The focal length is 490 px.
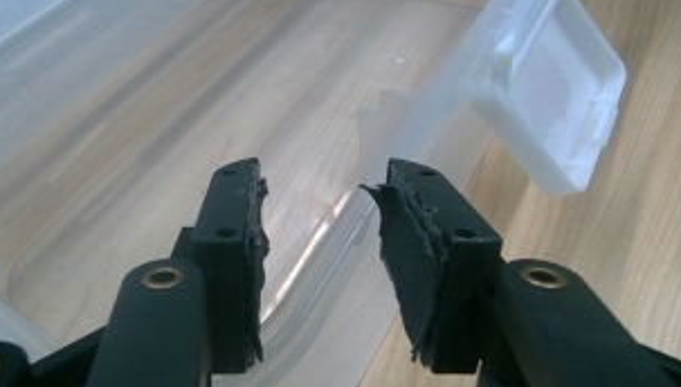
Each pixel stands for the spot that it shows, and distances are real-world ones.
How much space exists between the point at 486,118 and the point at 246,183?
8.5cm

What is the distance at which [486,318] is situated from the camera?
0.082 m

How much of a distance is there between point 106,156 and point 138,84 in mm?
67

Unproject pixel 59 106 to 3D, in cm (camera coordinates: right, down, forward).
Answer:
(-18.7, -5.8, 30.8)

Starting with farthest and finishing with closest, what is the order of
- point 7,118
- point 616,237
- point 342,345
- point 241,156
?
point 7,118 > point 241,156 > point 616,237 > point 342,345

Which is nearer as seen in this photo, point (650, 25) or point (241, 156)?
point (241, 156)

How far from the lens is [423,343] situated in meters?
0.087

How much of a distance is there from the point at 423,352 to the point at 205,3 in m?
0.360

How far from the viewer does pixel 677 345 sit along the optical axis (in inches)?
7.20

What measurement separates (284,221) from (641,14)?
0.829 ft

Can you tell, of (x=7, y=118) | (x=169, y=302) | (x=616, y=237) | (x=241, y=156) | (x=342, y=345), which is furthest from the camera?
(x=7, y=118)

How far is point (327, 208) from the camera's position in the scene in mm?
235

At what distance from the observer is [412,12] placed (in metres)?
0.340

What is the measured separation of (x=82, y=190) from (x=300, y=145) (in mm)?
123

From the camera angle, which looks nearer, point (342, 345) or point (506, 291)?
point (506, 291)

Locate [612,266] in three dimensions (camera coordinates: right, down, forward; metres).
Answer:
(0.107, 0.029, 0.205)

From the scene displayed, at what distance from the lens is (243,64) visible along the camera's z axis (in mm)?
319

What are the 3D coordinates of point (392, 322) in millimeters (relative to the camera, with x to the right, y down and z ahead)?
(20, 51, 194)

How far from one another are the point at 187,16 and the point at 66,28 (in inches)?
4.10

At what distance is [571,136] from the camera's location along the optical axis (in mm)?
177

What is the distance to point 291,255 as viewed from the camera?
0.219 metres

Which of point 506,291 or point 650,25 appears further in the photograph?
point 650,25

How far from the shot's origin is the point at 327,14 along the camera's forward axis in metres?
0.349
